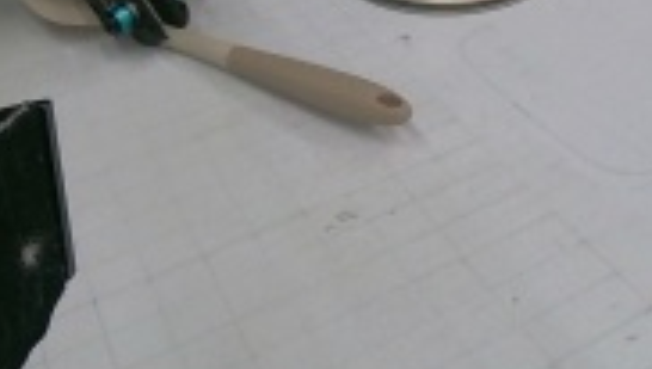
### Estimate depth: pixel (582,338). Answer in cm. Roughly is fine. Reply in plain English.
From the viewpoint of this photo, pixel (582,338) is 29 cm away.

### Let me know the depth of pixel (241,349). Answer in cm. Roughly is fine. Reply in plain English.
From the lens, pixel (241,349) is about 31 cm away.

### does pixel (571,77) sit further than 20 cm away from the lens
Yep.

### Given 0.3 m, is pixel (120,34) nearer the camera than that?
Nope.

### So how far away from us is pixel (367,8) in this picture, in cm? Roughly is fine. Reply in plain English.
The distance between the lens and pixel (367,8) is 48 cm.

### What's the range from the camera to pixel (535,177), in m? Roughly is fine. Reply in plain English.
The distance between the lens and pixel (535,177) is 0.36 m.

